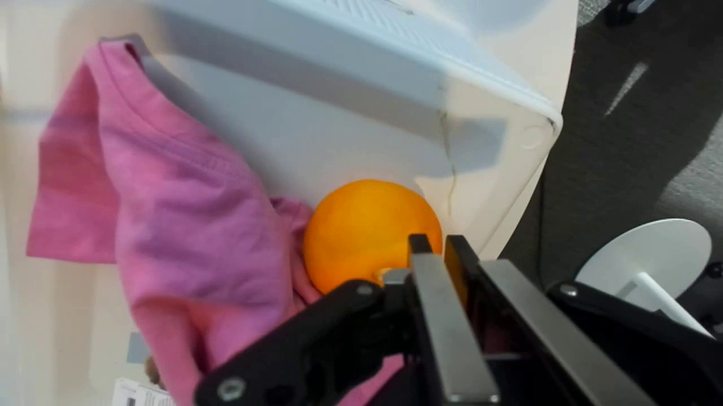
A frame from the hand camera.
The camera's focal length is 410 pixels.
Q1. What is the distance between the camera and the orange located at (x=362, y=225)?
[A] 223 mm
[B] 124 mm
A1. [A] 223 mm

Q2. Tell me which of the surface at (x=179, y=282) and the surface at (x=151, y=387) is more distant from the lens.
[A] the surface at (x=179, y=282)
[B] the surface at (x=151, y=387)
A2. [B] the surface at (x=151, y=387)

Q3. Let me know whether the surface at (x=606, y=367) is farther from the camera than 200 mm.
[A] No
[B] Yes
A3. [A] No

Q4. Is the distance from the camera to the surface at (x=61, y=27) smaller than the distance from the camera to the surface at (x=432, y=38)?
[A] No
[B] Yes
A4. [B] Yes

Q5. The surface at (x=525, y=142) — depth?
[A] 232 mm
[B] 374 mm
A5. [A] 232 mm

